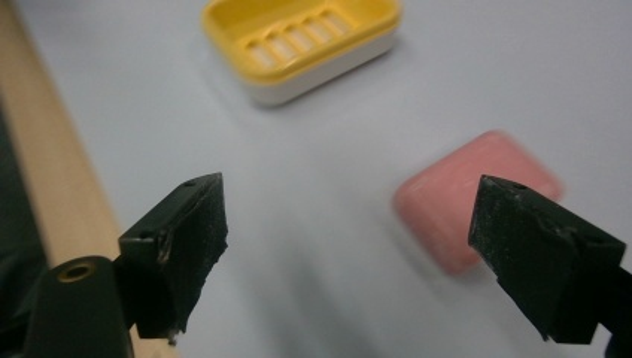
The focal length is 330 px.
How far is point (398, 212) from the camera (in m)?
0.181
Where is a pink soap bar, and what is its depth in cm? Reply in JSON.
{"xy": [433, 202], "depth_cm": 16.3}
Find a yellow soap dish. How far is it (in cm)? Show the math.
Location: (291, 42)
Endpoints: (219, 52), (385, 52)
Size in pixels = 385 - 219 = 166 px
Physical size ≈ 11.8 cm
Depth = focal length × physical size / size in pixels = 330 × 11.8 / 166 = 23.5 cm
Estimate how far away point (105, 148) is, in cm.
21.3
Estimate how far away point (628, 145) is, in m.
0.216
